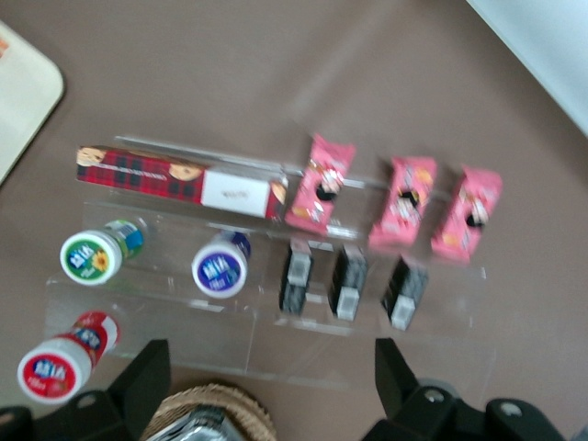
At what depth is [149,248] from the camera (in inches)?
20.48

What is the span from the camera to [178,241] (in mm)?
521

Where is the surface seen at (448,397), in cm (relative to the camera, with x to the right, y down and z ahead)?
(4.1, 4.8, 9.5)

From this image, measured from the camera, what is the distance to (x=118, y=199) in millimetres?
509

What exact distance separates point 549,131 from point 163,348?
1.985ft

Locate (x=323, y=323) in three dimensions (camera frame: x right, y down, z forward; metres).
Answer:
(0.040, 0.158, 0.545)

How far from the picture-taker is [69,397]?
1.049 feet

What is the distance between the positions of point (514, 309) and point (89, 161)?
2.125ft

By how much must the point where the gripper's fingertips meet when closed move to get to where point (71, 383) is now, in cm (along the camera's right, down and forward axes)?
(-19.3, 9.2, 15.9)

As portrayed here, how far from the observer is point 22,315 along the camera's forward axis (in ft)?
1.773

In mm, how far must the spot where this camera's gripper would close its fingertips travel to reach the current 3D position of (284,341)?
431

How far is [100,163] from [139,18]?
0.723 ft

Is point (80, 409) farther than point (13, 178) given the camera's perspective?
No

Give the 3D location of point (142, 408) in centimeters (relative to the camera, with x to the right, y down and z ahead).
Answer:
(-5.1, 6.1, 11.5)

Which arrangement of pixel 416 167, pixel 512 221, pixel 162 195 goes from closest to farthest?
pixel 162 195 → pixel 416 167 → pixel 512 221

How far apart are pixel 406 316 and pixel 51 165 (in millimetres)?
523

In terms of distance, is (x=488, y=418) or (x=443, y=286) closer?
(x=488, y=418)

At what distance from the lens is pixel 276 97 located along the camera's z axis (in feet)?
1.632

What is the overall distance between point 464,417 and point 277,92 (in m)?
0.471

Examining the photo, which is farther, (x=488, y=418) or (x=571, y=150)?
(x=571, y=150)

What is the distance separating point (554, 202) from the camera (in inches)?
21.34

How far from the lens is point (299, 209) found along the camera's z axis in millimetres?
464

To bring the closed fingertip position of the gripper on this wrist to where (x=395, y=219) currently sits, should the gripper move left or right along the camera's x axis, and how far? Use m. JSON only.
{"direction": "right", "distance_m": 0.139}

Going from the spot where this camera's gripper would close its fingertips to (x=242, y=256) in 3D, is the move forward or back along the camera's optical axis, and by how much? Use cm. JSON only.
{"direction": "forward", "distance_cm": 21.5}

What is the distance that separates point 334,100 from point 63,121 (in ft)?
1.255

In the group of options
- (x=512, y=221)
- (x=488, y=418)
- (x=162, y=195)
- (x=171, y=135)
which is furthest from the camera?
(x=512, y=221)

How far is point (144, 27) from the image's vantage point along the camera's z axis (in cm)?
47.4
